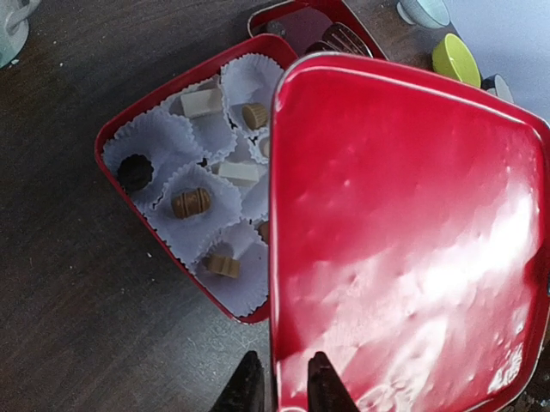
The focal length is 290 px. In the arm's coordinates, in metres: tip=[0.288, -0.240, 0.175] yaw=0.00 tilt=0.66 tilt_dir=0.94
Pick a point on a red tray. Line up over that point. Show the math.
Red tray: pixel (268, 45)
Spot straight below the gripper: (282, 361)
Error right in the image ≈ 0.035 m (measured parallel to the ground, though from here the point appears left of the landing spot)
Error up in the image ≈ 0.218 m
Image right, in the arm's axes = (cos(yaw), sin(yaw)) = (cos(0.00), sin(0.00)) = (1.000, 0.000)
Image up, in the arm's axes = (-sin(yaw), cos(yaw)) = (0.000, 1.000)
Move = error right * image right + error up * image up = 0.035 * (1.000, 0.000) + 0.218 * (0.000, 1.000) = (0.035, 0.218) m
New position = tip + move = (0.288, -0.240) + (0.035, 0.218) = (0.323, -0.022) m
Distance to move = sqrt(0.035^2 + 0.218^2) = 0.221 m
Already lined up (within 0.02 m)? 0.221 >= 0.02, so no
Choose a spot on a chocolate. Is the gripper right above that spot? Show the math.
Chocolate: pixel (134, 173)
Spot straight below the gripper: (282, 361)
Error right in the image ≈ -0.065 m
Error up in the image ≈ 0.095 m
Image right, in the arm's axes = (cos(yaw), sin(yaw)) = (cos(0.00), sin(0.00)) = (1.000, 0.000)
Image up, in the arm's axes = (-sin(yaw), cos(yaw)) = (0.000, 1.000)
Move = error right * image right + error up * image up = -0.065 * (1.000, 0.000) + 0.095 * (0.000, 1.000) = (-0.065, 0.095) m
New position = tip + move = (0.288, -0.240) + (-0.065, 0.095) = (0.223, -0.145) m
Distance to move = sqrt((-0.065)^2 + 0.095^2) = 0.115 m
Lined up (within 0.02 m)? 0.115 >= 0.02, so no
